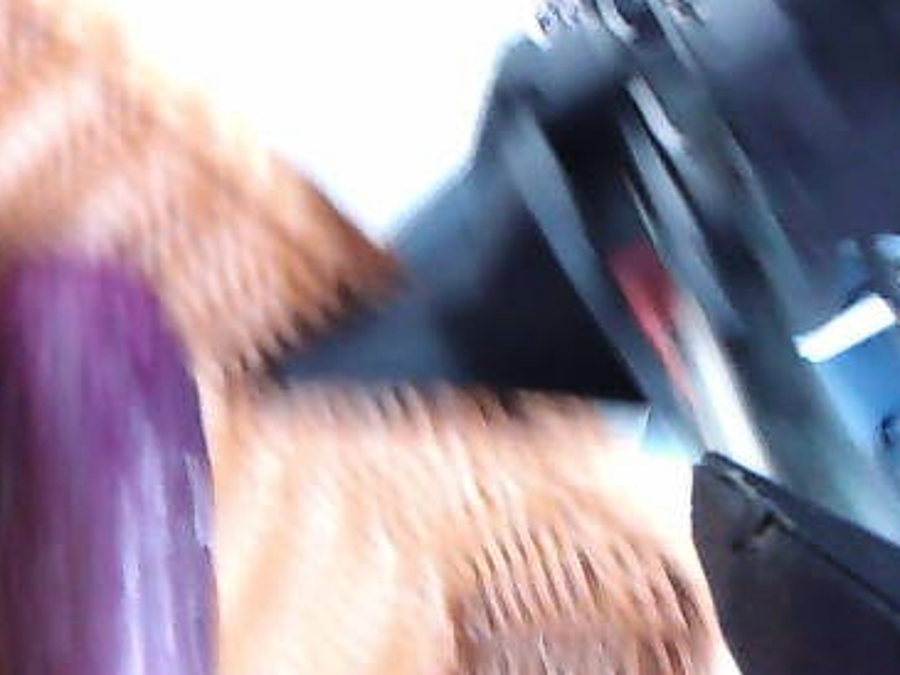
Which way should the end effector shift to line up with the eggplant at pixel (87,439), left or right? To center on the eggplant at pixel (87,439), the arm must translate left.
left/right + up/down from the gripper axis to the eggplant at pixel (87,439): Aligning the claw with the eggplant at pixel (87,439) in the gripper frame takes 0.042 m to the left and 0.031 m down.
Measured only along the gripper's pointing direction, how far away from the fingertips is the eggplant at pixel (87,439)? The axial distance from the jaws to the eggplant at pixel (87,439) is 0.069 m.
